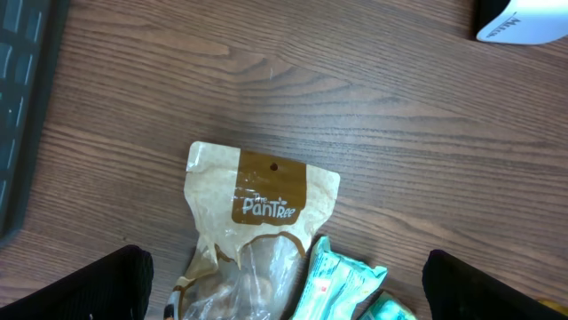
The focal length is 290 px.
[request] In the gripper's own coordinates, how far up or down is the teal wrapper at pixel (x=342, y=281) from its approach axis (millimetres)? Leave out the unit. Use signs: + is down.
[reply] 154
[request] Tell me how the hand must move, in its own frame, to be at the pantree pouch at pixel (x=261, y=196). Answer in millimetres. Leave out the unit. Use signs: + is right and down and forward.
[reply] [-20, 68, 143]
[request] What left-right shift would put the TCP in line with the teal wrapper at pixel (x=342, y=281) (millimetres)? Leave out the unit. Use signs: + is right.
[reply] 56
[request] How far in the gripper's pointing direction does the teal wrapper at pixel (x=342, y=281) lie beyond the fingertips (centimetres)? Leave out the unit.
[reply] 12.8
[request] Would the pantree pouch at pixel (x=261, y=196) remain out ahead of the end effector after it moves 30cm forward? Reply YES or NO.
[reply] NO
